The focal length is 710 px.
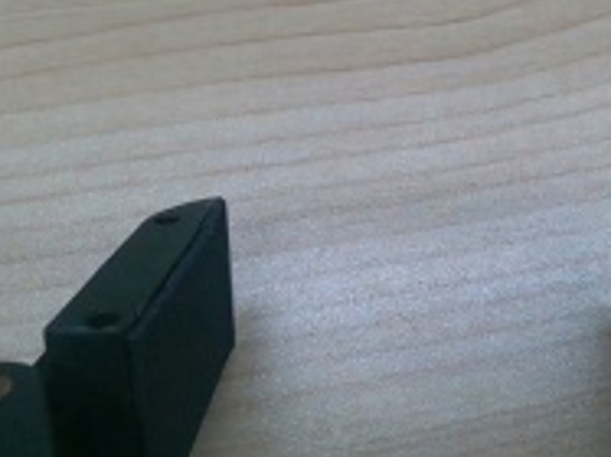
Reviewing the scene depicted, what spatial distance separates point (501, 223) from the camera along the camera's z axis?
116mm

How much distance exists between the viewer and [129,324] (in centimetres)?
6.8

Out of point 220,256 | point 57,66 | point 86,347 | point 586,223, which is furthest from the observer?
point 57,66

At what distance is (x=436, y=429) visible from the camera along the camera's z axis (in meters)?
0.101

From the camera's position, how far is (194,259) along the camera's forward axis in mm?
82

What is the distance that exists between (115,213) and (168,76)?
30mm

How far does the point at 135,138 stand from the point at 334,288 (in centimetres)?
4.6

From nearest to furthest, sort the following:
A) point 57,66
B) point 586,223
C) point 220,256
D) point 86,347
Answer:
point 86,347
point 220,256
point 586,223
point 57,66

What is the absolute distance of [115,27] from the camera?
0.468 feet

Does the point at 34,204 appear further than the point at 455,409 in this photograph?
Yes

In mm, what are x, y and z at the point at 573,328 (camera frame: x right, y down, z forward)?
(41, 15, 106)

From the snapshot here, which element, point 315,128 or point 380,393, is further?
point 315,128

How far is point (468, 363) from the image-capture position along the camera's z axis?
105 mm

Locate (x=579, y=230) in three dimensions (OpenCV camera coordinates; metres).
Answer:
(0.046, 0.000, 0.114)

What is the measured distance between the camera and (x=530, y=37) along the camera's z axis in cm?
13.4

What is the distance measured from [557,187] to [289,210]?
0.151 feet

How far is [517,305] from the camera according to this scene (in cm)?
10.9

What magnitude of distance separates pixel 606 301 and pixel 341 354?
42mm

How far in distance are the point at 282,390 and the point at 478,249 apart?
0.126 ft

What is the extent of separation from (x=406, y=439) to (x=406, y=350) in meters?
0.013

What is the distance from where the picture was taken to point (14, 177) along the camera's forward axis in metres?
0.128

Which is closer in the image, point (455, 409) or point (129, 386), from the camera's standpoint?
point (129, 386)

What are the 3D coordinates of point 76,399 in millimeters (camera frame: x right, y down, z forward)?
(-21, 16, 70)
